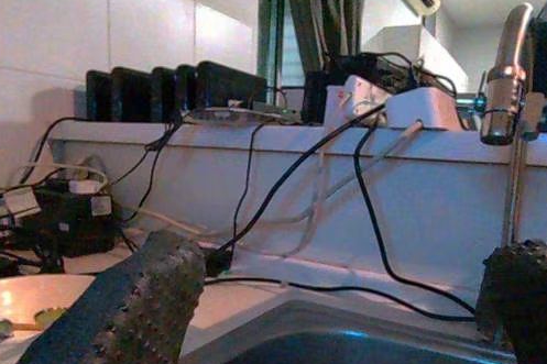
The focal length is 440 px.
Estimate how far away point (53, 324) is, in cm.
6.3
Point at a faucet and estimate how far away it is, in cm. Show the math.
Position in the image: (509, 77)
Endpoints: (489, 72), (531, 76)
Size in the image = sqrt((531 - 489)^2 + (76 - 72)^2) = 42 px
Physical size: about 2.9 cm
Distance from the camera = focal length * physical size / size in the image = 440 * 2.9 / 42 = 30.4 cm
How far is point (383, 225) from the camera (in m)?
0.57
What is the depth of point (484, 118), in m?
0.29
